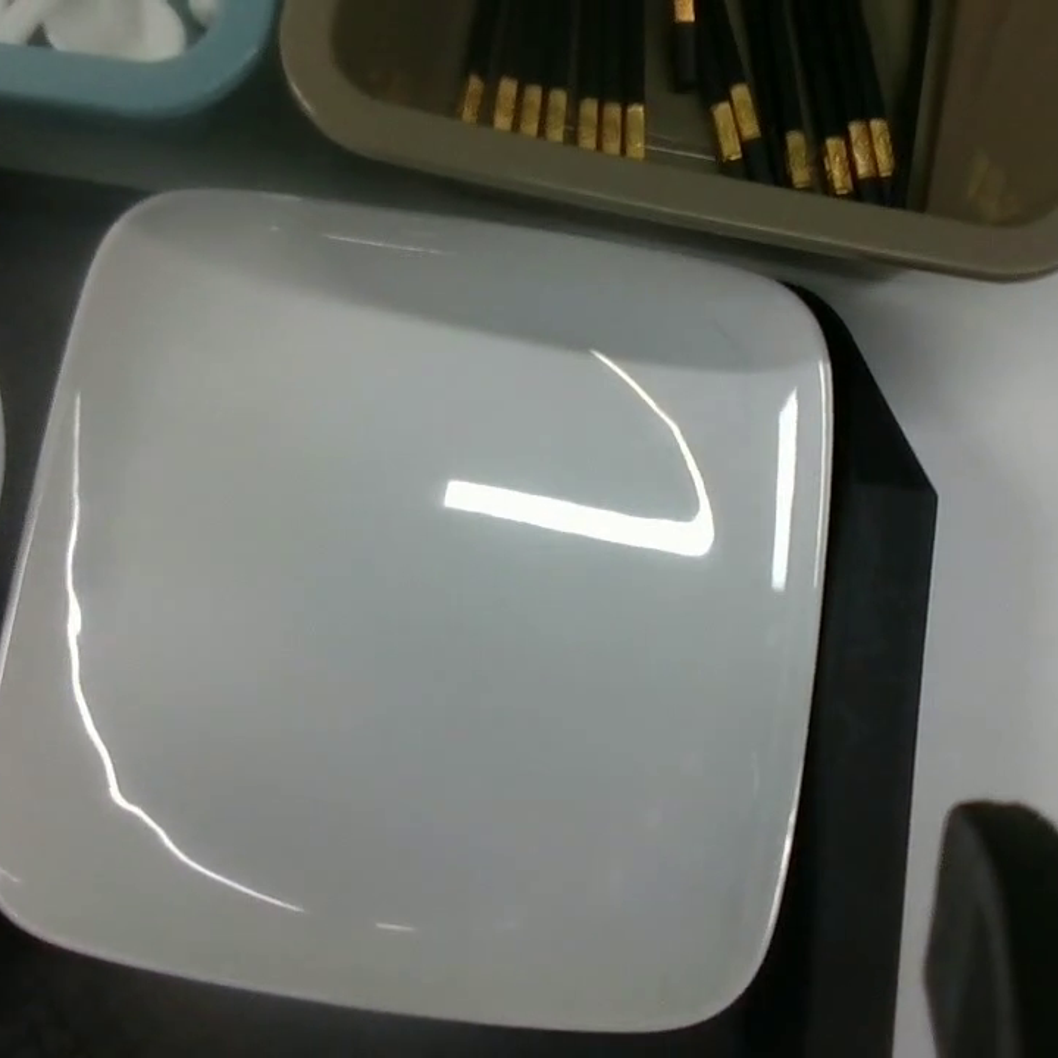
More than 50 cm wide: is that true of the plate at (398, 732)? True or false?
=> false
